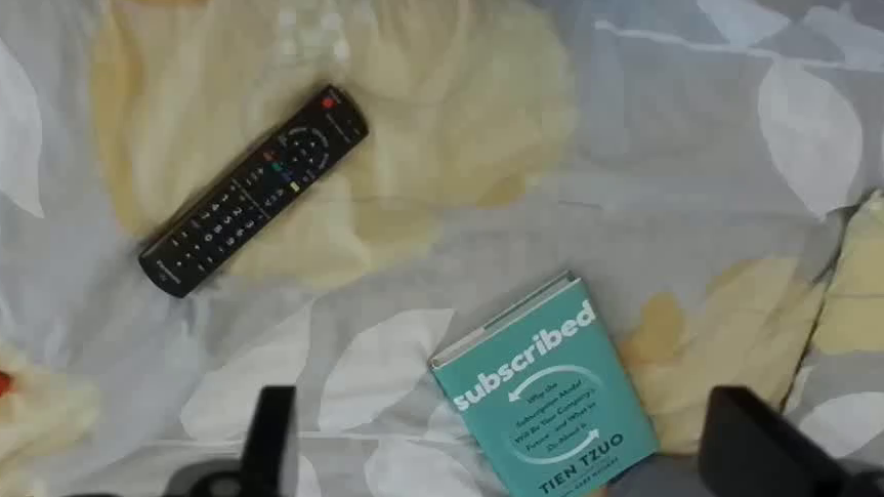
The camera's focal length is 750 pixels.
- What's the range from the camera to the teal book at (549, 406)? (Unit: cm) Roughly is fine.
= 76
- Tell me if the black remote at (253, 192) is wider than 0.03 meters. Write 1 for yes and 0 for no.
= 1
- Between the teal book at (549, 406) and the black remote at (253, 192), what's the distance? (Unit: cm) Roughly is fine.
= 37
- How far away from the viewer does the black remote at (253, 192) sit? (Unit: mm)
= 596
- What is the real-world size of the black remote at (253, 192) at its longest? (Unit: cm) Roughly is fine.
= 21
